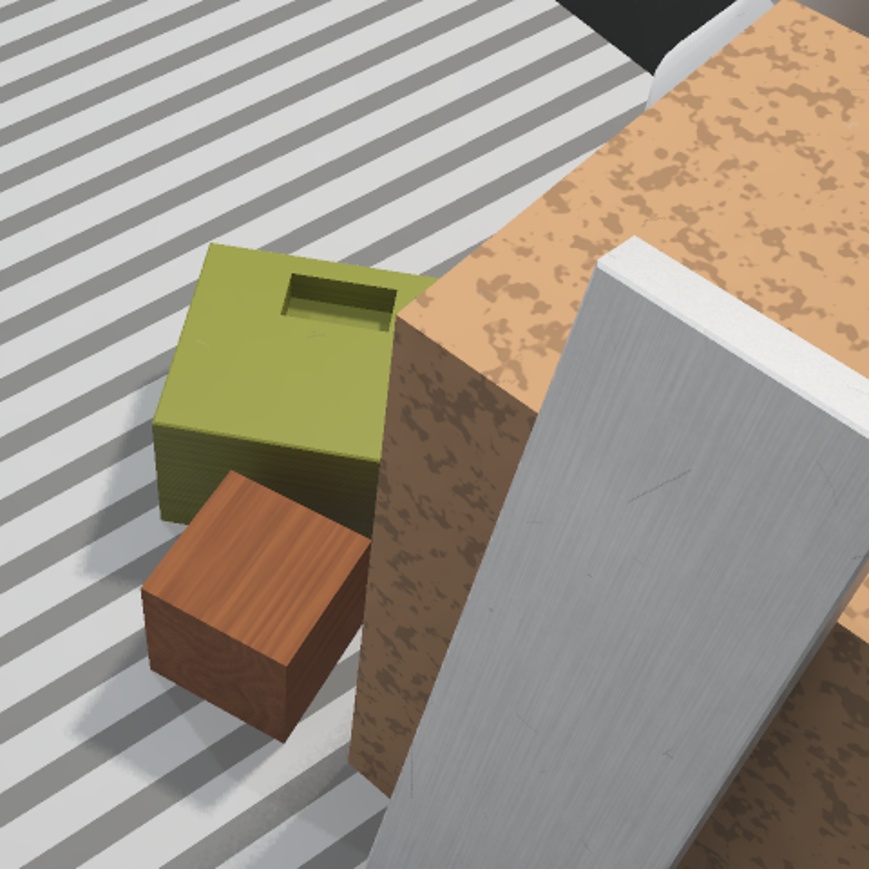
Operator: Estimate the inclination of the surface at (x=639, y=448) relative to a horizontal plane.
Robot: Around 77 deg.
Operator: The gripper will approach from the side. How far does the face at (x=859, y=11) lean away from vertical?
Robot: Around 0 deg.
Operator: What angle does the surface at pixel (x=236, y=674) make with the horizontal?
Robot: Around 90 deg.
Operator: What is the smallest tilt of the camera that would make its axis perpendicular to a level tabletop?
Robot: Around 38 deg.
